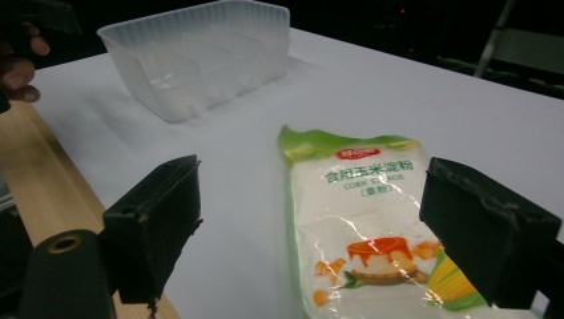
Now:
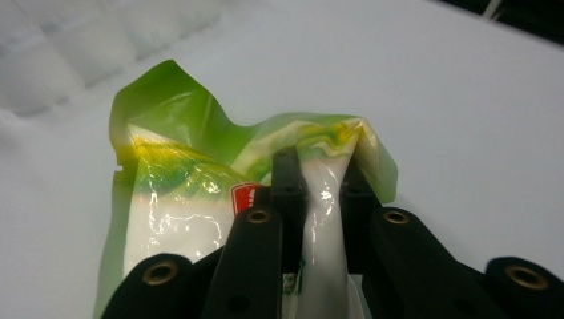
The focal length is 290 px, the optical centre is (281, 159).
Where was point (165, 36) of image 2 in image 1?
[255, 82]
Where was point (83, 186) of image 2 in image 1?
[222, 156]
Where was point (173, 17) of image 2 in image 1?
[262, 70]
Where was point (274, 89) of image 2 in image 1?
[331, 110]
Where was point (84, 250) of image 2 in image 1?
[233, 185]
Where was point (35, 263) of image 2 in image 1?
[205, 191]
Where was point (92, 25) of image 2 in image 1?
[224, 70]
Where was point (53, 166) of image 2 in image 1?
[200, 147]
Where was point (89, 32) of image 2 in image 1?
[222, 74]
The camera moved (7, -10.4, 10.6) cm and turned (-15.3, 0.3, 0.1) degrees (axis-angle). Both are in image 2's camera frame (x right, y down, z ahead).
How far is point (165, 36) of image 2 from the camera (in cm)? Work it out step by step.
In image 1: (255, 82)
Lens distortion: small
Without the rotation = (255, 82) rotated by (15.3, -0.3, -0.1) degrees = (250, -10)
Disparity in x = 250 - 165 = 85 px
Pixels from centre = 250 - 281 = -31 px
Depth = (focal length × move right - pixels from centre × move ahead) / disparity = (290 × 7 - (-31) × 10.6) / 85 = (2030 - (-328.6)) / 85 = 2358.6 / 85 = 27.7 cm
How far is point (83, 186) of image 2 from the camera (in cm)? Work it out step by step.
In image 1: (222, 156)
Lens distortion: small
Without the rotation = (222, 156) rotated by (15.3, -0.3, -0.1) degrees = (218, 76)
Disparity in x = 218 - 83 = 135 px
Pixels from centre = 218 - 281 = -63 px
Depth = (focal length × move right - pixels from centre × move ahead) / disparity = (290 × 7 - (-63) × 10.6) / 135 = (2030 - (-667.8)) / 135 = 2697.8 / 135 = 20.0 cm
